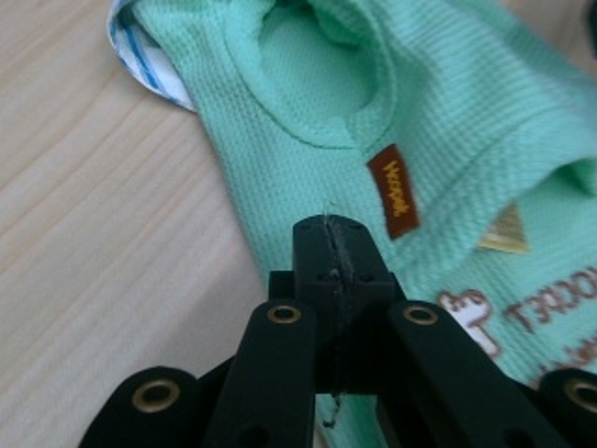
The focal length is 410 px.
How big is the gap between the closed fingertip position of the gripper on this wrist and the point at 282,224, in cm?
2.9

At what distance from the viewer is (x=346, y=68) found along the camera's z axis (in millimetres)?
167

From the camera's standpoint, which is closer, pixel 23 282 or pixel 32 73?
pixel 23 282

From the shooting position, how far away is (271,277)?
0.296 feet

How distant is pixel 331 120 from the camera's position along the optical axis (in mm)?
157

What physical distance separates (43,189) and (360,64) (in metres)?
0.129

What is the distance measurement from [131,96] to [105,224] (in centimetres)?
5.5

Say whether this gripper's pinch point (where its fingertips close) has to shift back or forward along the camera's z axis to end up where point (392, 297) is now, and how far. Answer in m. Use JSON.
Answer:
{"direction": "back", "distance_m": 0.036}

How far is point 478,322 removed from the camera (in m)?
0.133

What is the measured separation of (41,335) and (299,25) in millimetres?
153

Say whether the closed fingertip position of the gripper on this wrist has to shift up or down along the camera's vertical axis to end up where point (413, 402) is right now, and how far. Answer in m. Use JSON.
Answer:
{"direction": "down", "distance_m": 0.020}

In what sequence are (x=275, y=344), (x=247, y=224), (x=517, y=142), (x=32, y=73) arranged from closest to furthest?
(x=275, y=344) < (x=517, y=142) < (x=247, y=224) < (x=32, y=73)

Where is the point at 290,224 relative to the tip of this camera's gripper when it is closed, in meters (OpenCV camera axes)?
(-0.010, -0.007, 0.025)

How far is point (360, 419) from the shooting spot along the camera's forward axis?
9.9 cm

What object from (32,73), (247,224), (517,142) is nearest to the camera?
(517,142)

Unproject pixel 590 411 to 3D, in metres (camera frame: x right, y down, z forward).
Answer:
(0.038, 0.025, 0.054)

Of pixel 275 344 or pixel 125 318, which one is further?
pixel 125 318

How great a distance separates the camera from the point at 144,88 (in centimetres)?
16.1

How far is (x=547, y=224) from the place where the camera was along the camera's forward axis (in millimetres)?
148

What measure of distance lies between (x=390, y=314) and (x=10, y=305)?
12.1cm

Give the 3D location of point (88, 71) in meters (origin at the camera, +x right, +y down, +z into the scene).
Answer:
(-0.086, -0.062, 0.163)

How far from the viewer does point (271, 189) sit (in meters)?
0.144

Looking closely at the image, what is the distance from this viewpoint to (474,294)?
13.6 cm

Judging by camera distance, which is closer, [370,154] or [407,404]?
[407,404]

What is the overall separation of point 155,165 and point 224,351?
72 mm

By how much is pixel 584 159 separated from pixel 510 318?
61 mm

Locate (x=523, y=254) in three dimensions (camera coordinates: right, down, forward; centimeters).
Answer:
(7.9, 1.1, 14.3)
